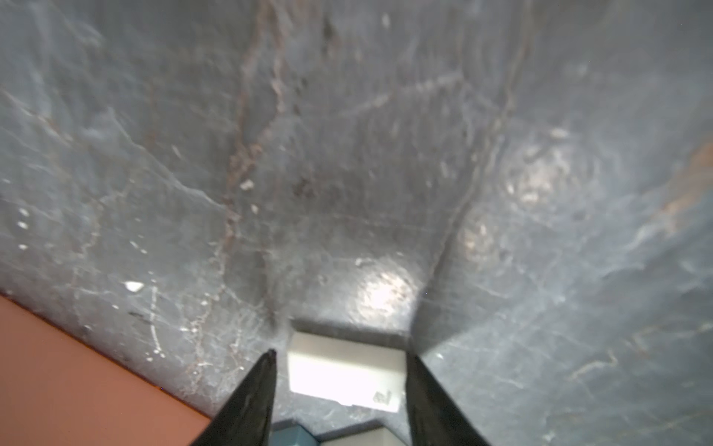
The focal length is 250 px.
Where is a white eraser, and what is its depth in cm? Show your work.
Pixel: (355, 374)
Opposite edges: (340, 402), (351, 341)
Size in pixels = sqrt((351 - 340)**2 + (402 - 341)**2) = 62 px
Physical size ~ 2.5 cm
Distance = focal length * physical size / size in pixels = 250 * 2.5 / 62 = 10.1 cm
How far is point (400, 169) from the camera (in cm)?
6.7
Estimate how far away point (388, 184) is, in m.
0.069
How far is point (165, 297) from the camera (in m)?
0.108
